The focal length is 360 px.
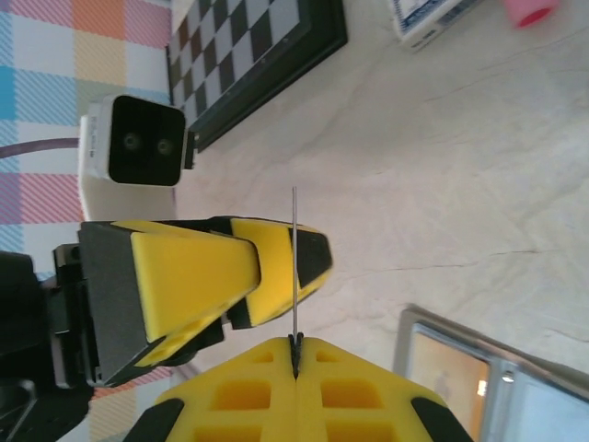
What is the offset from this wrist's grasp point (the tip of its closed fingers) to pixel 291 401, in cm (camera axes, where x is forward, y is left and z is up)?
(-3.1, 0.1, 0.4)

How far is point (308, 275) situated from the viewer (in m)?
0.161

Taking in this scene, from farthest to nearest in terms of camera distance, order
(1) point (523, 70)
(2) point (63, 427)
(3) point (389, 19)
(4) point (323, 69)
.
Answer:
1. (4) point (323, 69)
2. (3) point (389, 19)
3. (2) point (63, 427)
4. (1) point (523, 70)

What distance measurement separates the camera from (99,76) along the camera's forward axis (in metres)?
0.673

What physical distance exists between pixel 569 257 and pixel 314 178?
224 millimetres

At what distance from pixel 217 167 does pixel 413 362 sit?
39.4cm

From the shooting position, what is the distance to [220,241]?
119 mm

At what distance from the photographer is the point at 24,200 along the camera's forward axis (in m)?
0.613

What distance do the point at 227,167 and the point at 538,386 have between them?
0.429 m

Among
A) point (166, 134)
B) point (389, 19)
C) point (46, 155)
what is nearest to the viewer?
point (166, 134)

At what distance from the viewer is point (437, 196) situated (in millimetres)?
260

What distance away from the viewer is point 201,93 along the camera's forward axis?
1.609ft

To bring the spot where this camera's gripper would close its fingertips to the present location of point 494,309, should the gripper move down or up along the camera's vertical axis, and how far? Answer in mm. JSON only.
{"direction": "down", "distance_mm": 21}

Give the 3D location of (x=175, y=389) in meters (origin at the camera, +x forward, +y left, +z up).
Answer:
(0.067, 0.021, -0.031)

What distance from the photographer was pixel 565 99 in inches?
7.71

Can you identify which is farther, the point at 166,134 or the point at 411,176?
the point at 411,176

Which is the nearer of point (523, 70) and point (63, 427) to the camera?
point (523, 70)

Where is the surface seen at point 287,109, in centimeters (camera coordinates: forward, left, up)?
(40.0, 0.3, 12.5)

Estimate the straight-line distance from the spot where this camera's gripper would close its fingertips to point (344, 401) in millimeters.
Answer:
23

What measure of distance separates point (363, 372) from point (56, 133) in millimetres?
734

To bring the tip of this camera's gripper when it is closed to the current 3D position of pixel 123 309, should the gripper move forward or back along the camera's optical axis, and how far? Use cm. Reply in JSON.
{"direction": "forward", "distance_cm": 2.8}

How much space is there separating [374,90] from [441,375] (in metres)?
0.226

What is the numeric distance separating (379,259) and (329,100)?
0.157 metres

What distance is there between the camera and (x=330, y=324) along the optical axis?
14.20 inches

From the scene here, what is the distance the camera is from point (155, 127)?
179mm

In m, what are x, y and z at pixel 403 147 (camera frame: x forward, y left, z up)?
(0.281, -0.088, 0.058)

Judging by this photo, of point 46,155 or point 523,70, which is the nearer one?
point 523,70
